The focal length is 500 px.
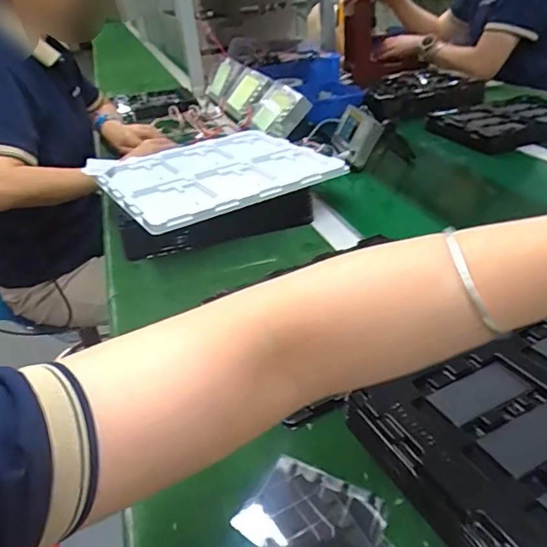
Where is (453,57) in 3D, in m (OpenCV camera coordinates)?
(0.488, -0.587, 1.346)

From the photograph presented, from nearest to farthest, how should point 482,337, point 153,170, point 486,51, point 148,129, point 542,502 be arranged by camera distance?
1. point 482,337
2. point 542,502
3. point 153,170
4. point 148,129
5. point 486,51

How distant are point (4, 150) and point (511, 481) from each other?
2.957 ft

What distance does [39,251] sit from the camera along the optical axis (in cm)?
115.7

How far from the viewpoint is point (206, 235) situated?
72.6 centimetres

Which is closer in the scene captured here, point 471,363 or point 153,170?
point 471,363

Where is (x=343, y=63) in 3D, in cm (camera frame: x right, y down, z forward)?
(23.3, -70.1, 165.7)

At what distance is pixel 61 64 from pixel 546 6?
119.2 centimetres

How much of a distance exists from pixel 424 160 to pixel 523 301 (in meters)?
0.77

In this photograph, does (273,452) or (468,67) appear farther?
(468,67)

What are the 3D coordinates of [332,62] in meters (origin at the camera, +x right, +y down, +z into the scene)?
(0.193, -0.688, 1.616)

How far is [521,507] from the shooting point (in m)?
0.31

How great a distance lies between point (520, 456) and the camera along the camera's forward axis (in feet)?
1.11

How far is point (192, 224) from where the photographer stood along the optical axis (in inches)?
27.37

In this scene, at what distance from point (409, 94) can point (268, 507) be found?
1.15m

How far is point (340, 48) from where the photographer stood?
1712mm

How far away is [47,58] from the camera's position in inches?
41.30

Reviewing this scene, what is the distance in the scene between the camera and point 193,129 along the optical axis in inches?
49.67

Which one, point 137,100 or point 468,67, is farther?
point 137,100

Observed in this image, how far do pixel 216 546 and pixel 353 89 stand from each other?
1.16 meters

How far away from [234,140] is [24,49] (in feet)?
1.61

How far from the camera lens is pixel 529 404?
37.9 centimetres

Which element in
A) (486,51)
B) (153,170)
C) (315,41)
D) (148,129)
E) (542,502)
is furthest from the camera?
(315,41)
